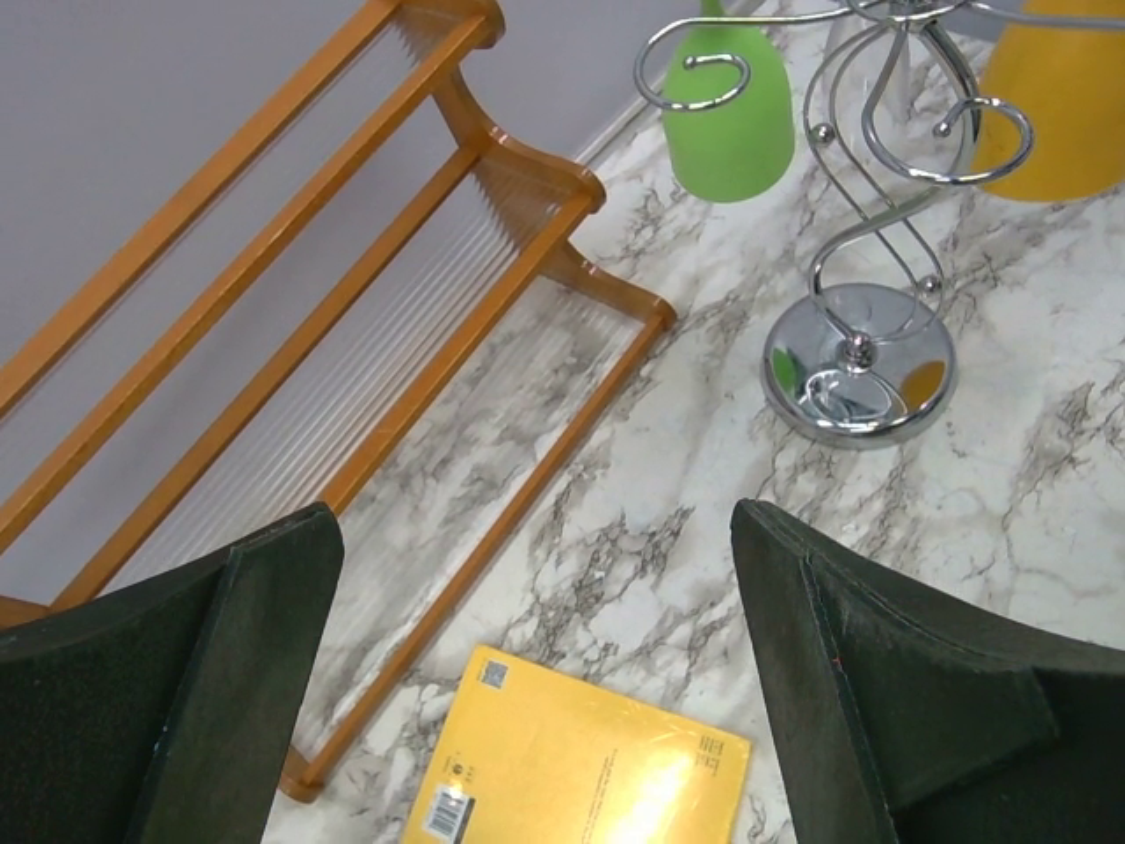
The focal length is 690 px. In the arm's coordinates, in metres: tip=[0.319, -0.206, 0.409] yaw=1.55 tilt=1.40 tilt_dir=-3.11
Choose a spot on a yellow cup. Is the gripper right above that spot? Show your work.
Yellow cup: at (1060, 74)
Spot straight below the gripper: (711, 724)
Gap right in the picture: about 0.228 m
Gap up in the picture: about 0.265 m
Picture right, in the arm's axes = (cos(yaw), sin(yaw)) = (cos(1.55), sin(1.55)) = (0.021, 1.000)
Picture up, in the arm's axes = (-sin(yaw), cos(yaw)) = (-1.000, 0.021)
Move = gap right * picture right + gap up * picture up = 0.228 * (0.021, 1.000) + 0.265 * (-1.000, 0.021) = (-0.260, 0.234) m
Goal = tip + move = (0.319, -0.206) + (-0.260, 0.234) = (0.059, 0.028) m
Length of the move = sqrt((-0.260)^2 + 0.234^2) = 0.350 m
Lined up (within 0.02 m)? 0.350 >= 0.02, so no
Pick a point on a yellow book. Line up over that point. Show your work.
Yellow book: at (549, 756)
Spot straight below the gripper: (711, 724)
Gap right in the picture: about -0.114 m
Gap up in the picture: about -0.018 m
Picture right, in the arm's axes = (cos(yaw), sin(yaw)) = (cos(1.55), sin(1.55)) = (0.021, 1.000)
Picture up, in the arm's axes = (-sin(yaw), cos(yaw)) = (-1.000, 0.021)
Move = gap right * picture right + gap up * picture up = -0.114 * (0.021, 1.000) + (-0.018) * (-1.000, 0.021) = (0.016, -0.114) m
Goal = tip + move = (0.319, -0.206) + (0.016, -0.114) = (0.335, -0.320) m
Length of the move = sqrt(0.016^2 + (-0.114)^2) = 0.115 m
Lined up to begin with (within 0.02 m)? 0.115 >= 0.02, so no
